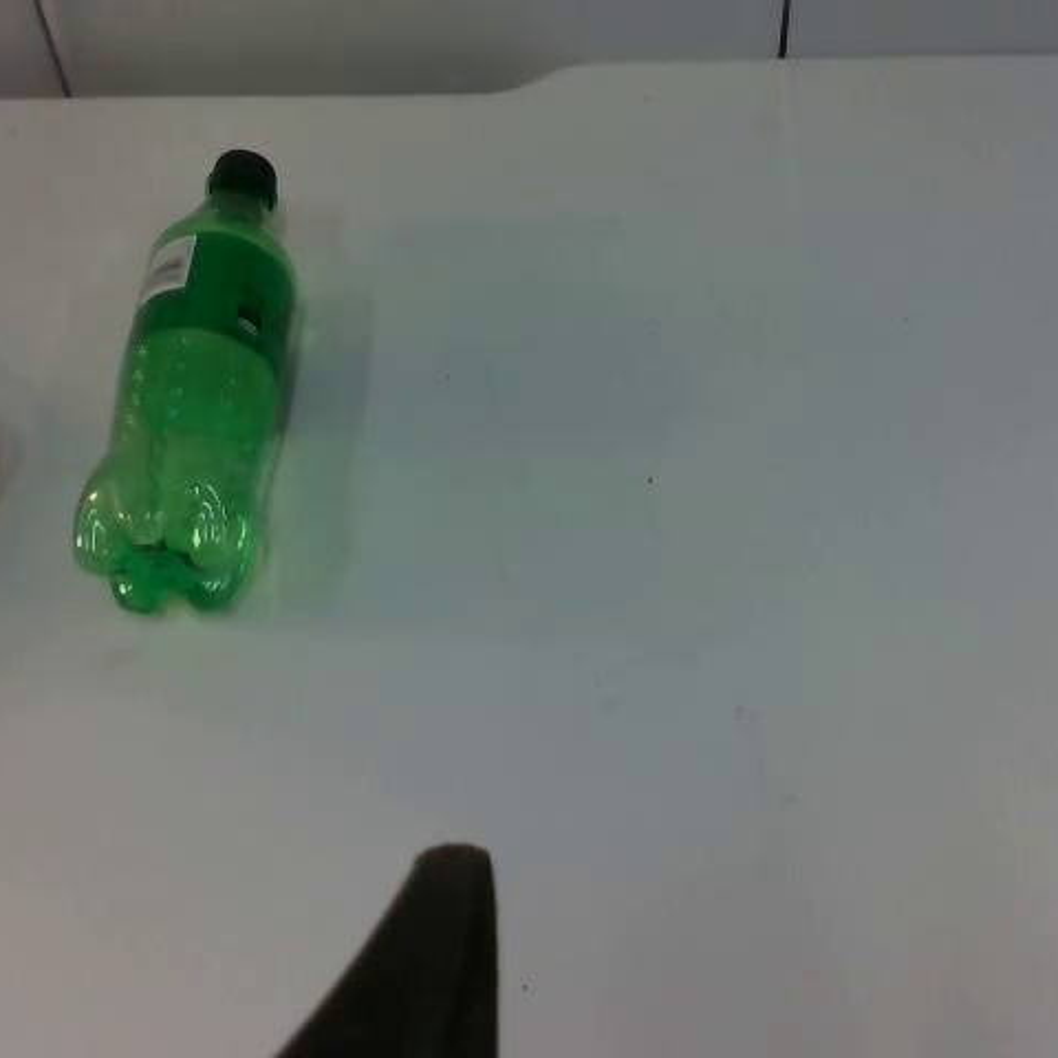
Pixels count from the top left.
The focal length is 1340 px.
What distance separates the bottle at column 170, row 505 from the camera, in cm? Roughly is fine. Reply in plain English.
The bottle at column 170, row 505 sits 47 cm from the camera.
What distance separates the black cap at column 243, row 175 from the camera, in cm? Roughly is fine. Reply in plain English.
The black cap at column 243, row 175 sits 60 cm from the camera.
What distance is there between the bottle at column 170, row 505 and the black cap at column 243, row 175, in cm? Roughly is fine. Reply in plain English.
The direct distance between the bottle at column 170, row 505 and the black cap at column 243, row 175 works out to 20 cm.
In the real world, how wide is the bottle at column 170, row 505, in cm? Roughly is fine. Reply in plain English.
The bottle at column 170, row 505 has a width of 6 cm.
